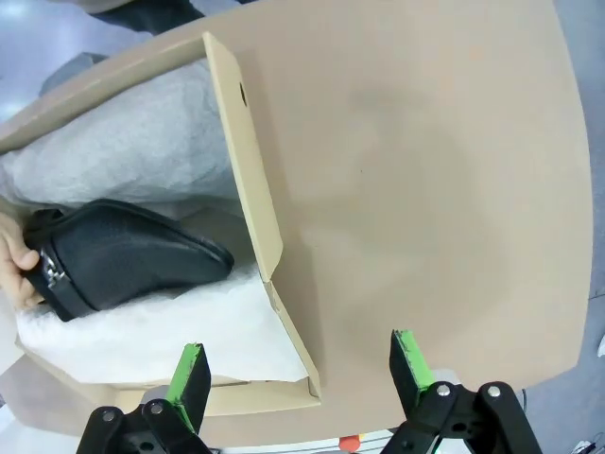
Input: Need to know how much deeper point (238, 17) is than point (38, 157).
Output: 7 cm
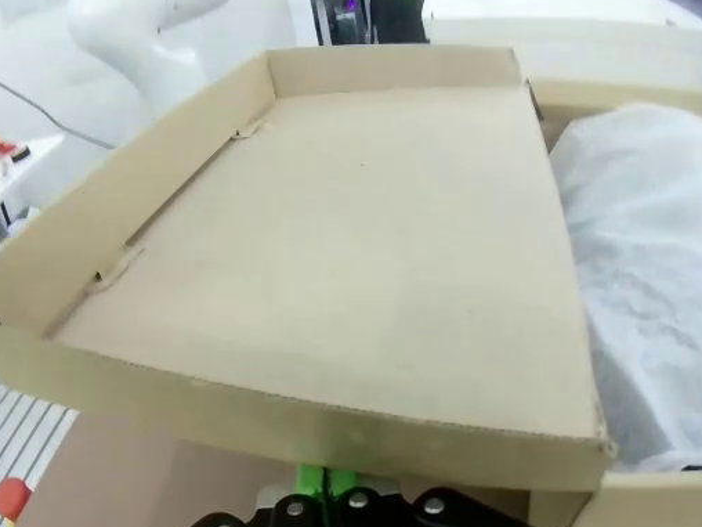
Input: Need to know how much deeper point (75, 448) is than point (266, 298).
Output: 13 cm
